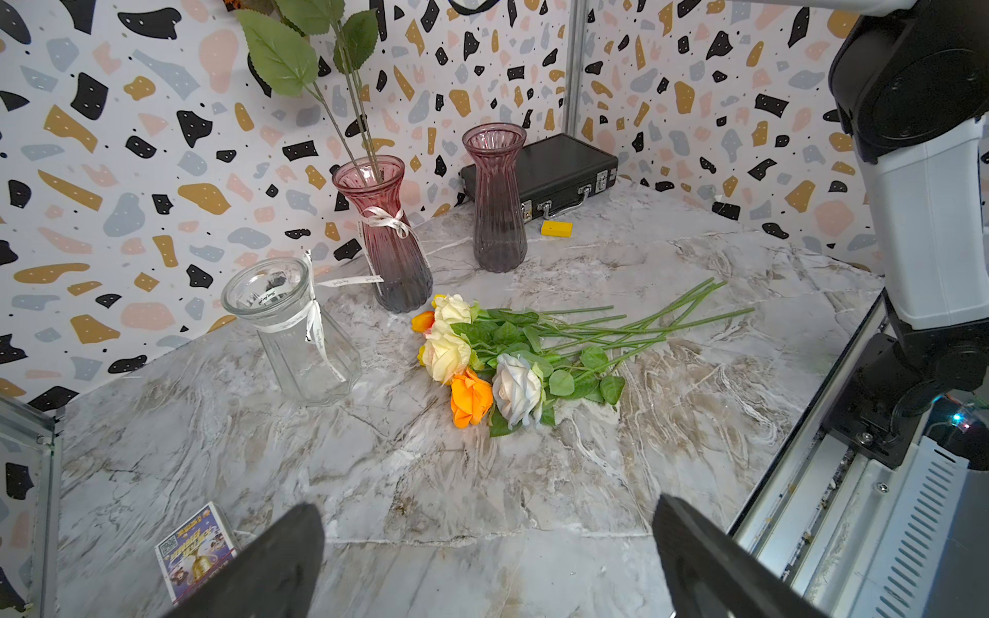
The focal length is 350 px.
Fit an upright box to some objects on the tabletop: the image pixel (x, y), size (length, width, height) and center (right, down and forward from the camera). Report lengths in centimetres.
white rose: [517, 389]; [5.7, 5.1, 8.1]; [2.8, 10.5, 42.4] cm
orange rose: [472, 397]; [5.4, 5.2, 5.1]; [-3.3, 11.4, 44.0] cm
white rose: [445, 355]; [5.8, 5.0, 8.5]; [-6.5, 7.2, 46.0] cm

